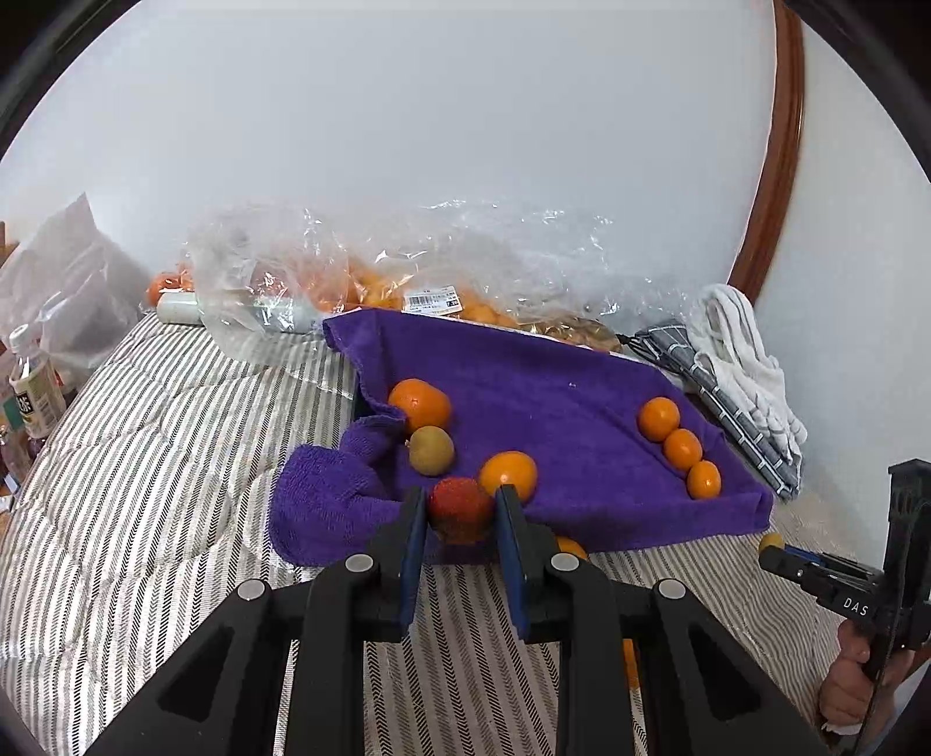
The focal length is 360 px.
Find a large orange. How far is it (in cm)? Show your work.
Location: (425, 405)
Endpoints: (404, 379), (435, 426)
Apparent span = sqrt((435 - 404)**2 + (426 - 379)**2) = 56 px
Actual span ~ 3.4 cm
Depth = focal length * actual span / apparent span = 360 * 3.4 / 56 = 21.9 cm
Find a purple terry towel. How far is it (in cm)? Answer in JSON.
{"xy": [567, 405], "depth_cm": 31.2}
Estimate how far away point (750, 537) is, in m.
0.229
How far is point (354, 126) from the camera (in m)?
0.313
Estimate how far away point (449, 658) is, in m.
0.125
